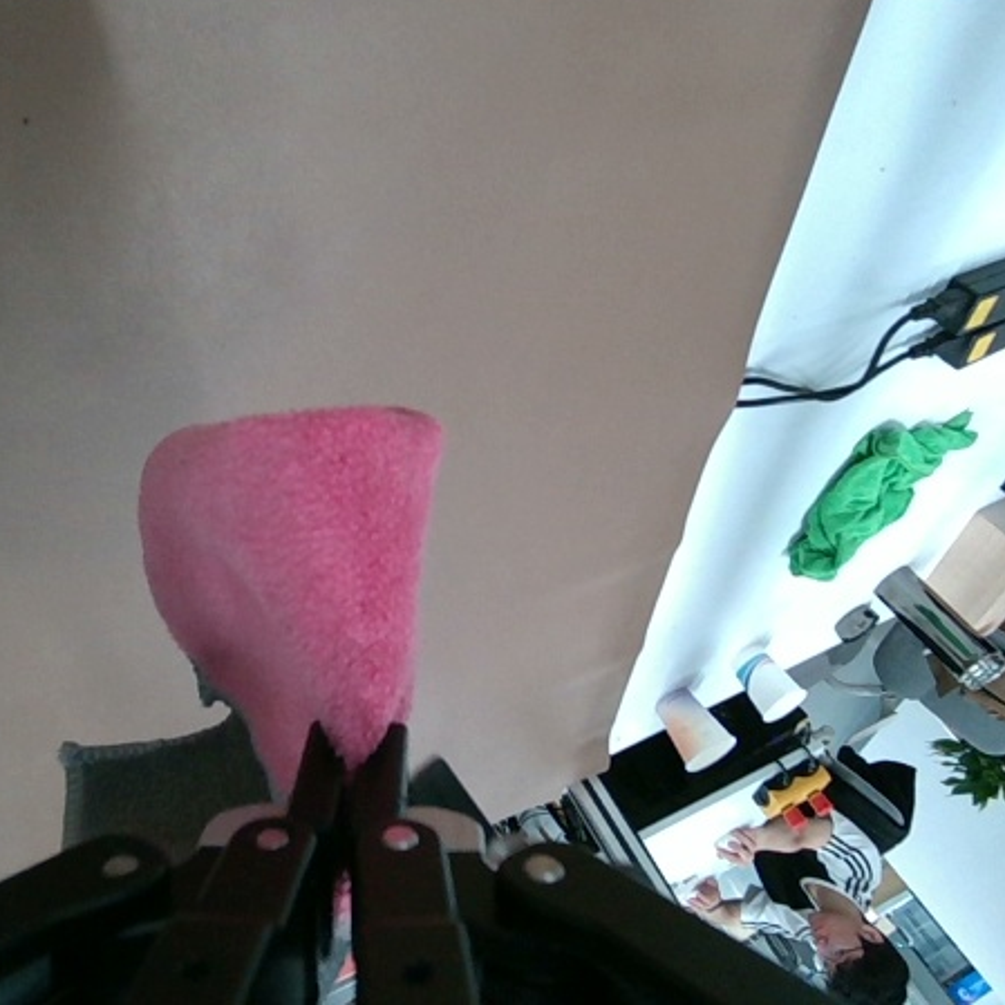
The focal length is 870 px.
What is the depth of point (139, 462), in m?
0.457
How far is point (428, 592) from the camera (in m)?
0.679
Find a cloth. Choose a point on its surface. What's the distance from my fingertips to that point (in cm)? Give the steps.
Where the fingertips would meet: pixel (357, 805), depth: about 16.4 cm
Cloth: pixel (869, 495), depth: about 91.8 cm
Forward = object depth - fingertip depth = 91.8 - 16.4 = 75.4 cm
Right of the fingertips: about 49.7 cm
Down from the fingertips: about -4.3 cm
Straight-line distance = sqrt(forward^2 + right^2 + down^2) = sqrt(75.4^2 + 49.7^2 + (-4.3)^2) = 90.4 cm
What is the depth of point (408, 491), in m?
0.155
